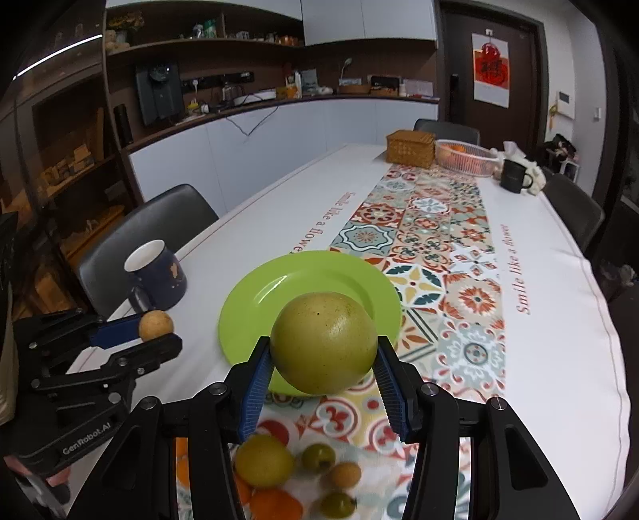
the large yellow-green round fruit at (x=322, y=335) width estimate: 45mm
depth at the black mug at (x=156, y=273): 292mm
the green plate z-depth: 313mm
the large yellow-green round fruit at (x=322, y=335) distance from viewpoint: 91mm
